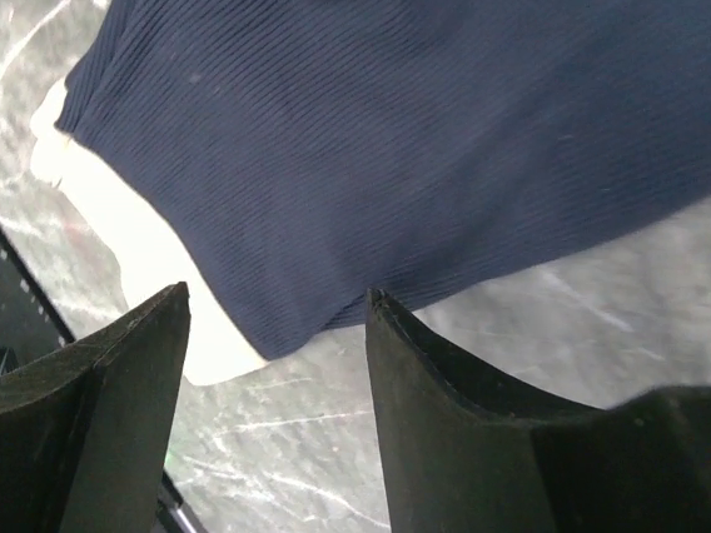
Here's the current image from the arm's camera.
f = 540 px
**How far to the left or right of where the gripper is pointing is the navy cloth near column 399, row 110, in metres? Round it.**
right: 0.04 m

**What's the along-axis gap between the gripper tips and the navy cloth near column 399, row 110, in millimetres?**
51 mm

